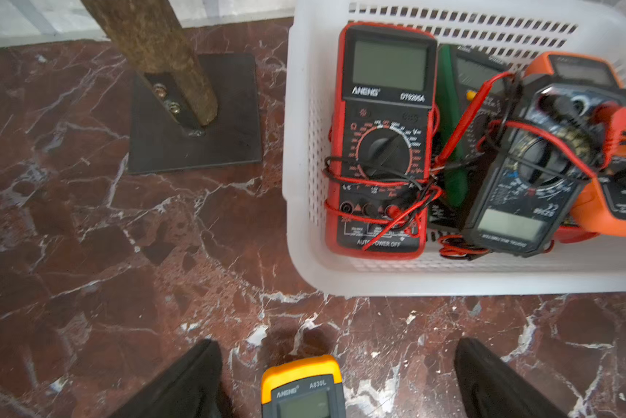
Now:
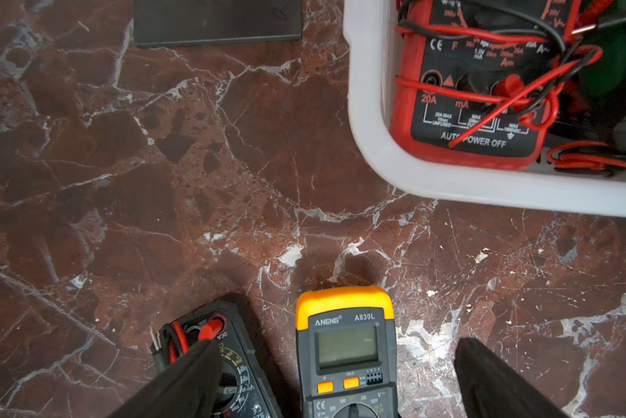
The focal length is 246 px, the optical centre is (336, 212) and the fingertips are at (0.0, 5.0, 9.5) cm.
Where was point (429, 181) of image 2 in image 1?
[347, 287]
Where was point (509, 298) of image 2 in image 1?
[436, 350]
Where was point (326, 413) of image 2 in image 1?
out of view
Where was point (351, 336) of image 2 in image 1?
[307, 403]
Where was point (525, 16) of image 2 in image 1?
[395, 173]
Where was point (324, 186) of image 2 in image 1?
[283, 273]
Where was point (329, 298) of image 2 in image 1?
[287, 372]
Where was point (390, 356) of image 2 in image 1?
[340, 416]
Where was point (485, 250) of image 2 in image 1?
[413, 312]
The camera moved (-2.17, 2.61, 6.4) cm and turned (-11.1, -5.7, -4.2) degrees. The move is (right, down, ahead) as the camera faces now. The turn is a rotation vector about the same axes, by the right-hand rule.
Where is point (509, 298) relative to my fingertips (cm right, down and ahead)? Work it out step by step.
In image 1: (436, 350)
Lens distortion: small
Corrected for the turn = (436, 350) rotated by (11.1, 5.7, 4.2) degrees = (447, 304)
Parallax in x = 447 - 509 = -62 px
Pixels from centre = 447 - 336 = 111 px
Depth = (focal length * move right - pixels from centre * move ahead) / parallax = (246 * (-2.17) - 111 * 6.4) / (-62) = (-533.82 - 710.4) / (-62) = -1244.22 / (-62) = 20.1 cm
Right of the camera: about 14.1 cm
Down from the camera: about 6.6 cm
From the fingertips = (right, down, depth) - fingertips = (14.1, 6.6, 20.1) - (0.0, 5.0, 9.5) = (14.1, 1.6, 10.6) cm
Between the fingers? no
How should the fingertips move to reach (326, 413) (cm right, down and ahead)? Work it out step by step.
In image 1: out of view, so can't triangulate
Estimated depth: about 15.6 cm
Right of the camera: about -0.7 cm
Down from the camera: about 11.9 cm
From the fingertips = (right, down, depth) - fingertips = (-0.7, 11.9, 15.6) - (0.0, 5.0, 9.5) = (-0.7, 6.9, 6.1) cm
Between the fingers? no
